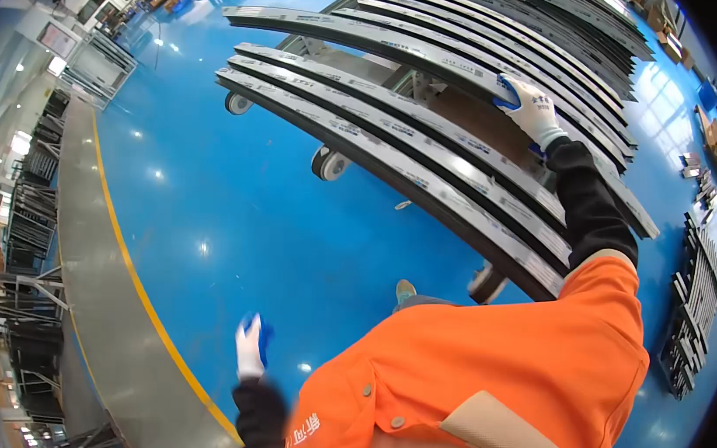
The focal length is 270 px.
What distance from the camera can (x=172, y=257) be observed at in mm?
1876

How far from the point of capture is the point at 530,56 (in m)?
0.529

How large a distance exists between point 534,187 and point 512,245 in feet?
0.448

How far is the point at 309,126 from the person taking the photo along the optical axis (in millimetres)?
629

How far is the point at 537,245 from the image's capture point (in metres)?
0.436

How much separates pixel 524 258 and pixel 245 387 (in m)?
0.586

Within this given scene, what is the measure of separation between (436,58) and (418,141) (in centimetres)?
18.6

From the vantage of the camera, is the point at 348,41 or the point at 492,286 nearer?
the point at 348,41

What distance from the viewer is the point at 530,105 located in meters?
0.344

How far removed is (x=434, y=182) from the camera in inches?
20.11

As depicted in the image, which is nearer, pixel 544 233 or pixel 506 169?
pixel 544 233

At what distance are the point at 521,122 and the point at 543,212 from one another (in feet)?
0.622

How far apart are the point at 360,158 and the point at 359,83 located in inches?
8.31

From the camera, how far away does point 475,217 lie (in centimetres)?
47.8

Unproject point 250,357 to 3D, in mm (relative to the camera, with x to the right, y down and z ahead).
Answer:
(-202, 256, 434)

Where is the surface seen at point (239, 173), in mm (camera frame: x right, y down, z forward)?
(-868, -379, 1806)

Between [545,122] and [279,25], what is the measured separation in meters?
0.578

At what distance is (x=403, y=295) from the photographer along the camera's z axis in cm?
127.5

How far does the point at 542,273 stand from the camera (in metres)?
0.419

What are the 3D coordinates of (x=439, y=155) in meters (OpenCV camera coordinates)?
(0.167, -0.141, 0.519)
